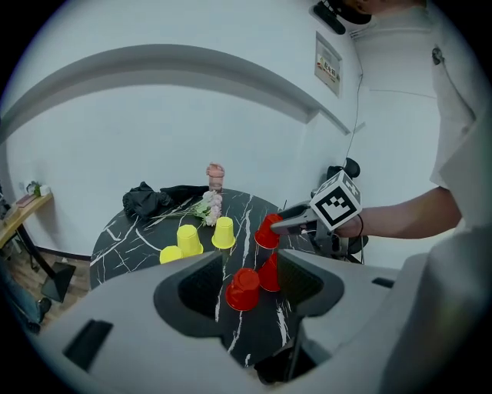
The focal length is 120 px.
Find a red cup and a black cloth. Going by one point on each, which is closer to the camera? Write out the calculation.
Red cup: at (265, 237), depth ≈ 28.2 cm
Black cloth: at (142, 202), depth ≈ 34.6 cm
Depths: 28.2 < 34.6
Closer to the camera: red cup
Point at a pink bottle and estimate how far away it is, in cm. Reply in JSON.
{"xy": [216, 172], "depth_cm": 57.5}
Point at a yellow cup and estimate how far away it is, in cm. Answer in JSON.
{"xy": [223, 240], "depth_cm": 32.2}
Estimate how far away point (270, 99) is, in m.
0.678
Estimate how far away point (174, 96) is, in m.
0.454
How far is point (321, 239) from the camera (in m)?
0.188
